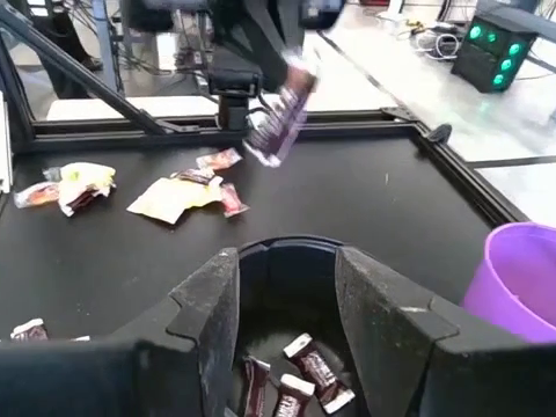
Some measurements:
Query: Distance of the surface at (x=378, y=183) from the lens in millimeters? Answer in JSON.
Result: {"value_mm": 645}
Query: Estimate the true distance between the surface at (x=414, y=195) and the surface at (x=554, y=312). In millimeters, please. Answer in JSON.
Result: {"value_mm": 249}
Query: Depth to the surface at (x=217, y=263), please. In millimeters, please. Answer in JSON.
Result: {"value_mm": 93}
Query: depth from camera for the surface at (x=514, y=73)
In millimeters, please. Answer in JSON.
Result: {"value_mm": 3206}
